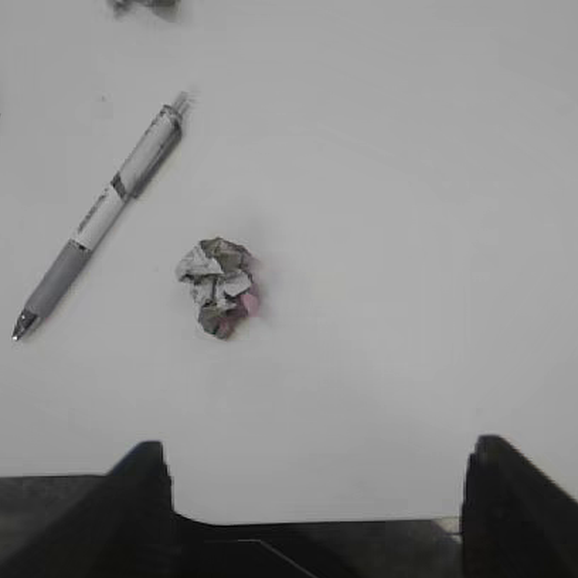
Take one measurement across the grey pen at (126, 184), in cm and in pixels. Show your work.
True span ≈ 14.8 cm
Edge pixels: (16, 339), (187, 99)
Apparent span = √((187 - 16)² + (339 - 99)²) = 295 px
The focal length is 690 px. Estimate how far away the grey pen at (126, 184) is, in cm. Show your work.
Distance from the camera = focal length · true span / apparent span = 690 · 14.8 / 295 = 34.6 cm
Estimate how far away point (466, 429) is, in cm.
31.9
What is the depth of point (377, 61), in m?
0.358
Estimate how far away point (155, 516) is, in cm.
10.4
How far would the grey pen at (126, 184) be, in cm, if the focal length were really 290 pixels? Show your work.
Distance from the camera = focal length · true span / apparent span = 290 · 14.8 / 295 = 14.5 cm
